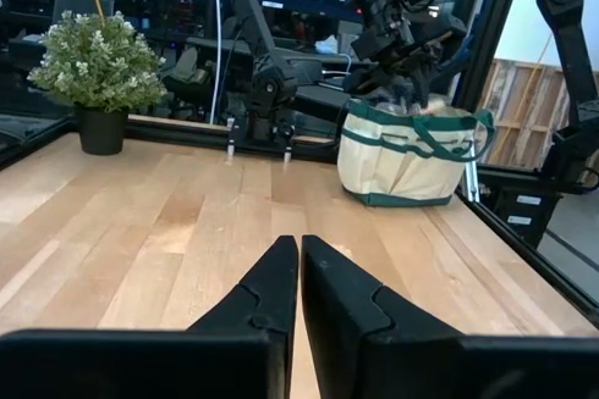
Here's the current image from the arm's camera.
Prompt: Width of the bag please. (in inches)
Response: 7.9

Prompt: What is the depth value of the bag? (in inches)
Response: 22.5

